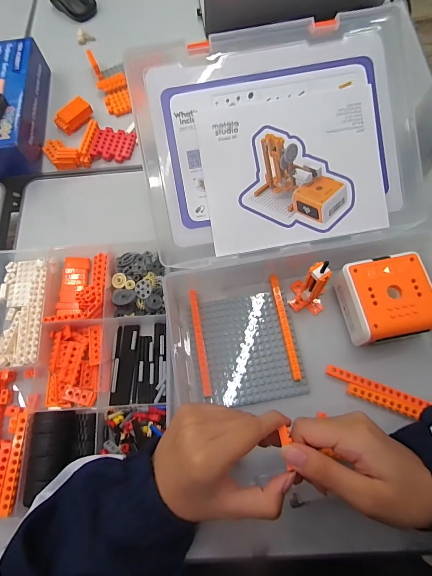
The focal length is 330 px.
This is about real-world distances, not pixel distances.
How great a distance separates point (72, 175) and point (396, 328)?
0.49 m

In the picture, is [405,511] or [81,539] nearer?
[405,511]

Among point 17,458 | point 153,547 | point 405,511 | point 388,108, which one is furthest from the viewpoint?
point 388,108

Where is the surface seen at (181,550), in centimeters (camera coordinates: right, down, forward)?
(-2.9, 22.2, 28.1)

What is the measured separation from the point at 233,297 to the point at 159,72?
0.881 feet

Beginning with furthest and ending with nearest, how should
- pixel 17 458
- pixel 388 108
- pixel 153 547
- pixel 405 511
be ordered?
1. pixel 388 108
2. pixel 17 458
3. pixel 153 547
4. pixel 405 511

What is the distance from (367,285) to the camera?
0.36 m

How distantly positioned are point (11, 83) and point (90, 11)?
258mm

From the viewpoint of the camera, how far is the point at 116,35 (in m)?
0.60

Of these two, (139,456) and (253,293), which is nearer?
(139,456)

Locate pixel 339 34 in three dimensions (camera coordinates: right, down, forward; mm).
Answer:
(137, -280, 367)

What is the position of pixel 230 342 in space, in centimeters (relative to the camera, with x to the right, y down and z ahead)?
(1.7, 6.7, 40.7)

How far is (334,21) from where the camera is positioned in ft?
1.18

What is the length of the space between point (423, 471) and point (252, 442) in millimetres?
124

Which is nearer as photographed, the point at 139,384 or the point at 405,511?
the point at 405,511

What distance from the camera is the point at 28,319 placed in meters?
0.39

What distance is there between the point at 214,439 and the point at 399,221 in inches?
12.19

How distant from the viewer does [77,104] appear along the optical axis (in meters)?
0.52

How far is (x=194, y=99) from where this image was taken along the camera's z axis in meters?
0.37

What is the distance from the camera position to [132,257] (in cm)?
42.6

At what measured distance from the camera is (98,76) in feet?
1.80

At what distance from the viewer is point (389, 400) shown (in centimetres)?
36.6

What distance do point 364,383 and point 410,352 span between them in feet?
0.23
